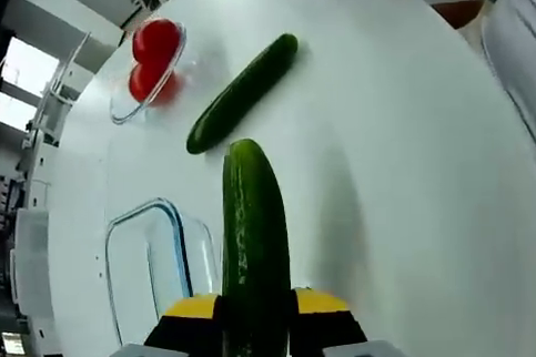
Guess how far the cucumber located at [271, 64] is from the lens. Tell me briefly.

21.3 cm.

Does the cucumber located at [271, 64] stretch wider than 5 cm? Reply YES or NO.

NO

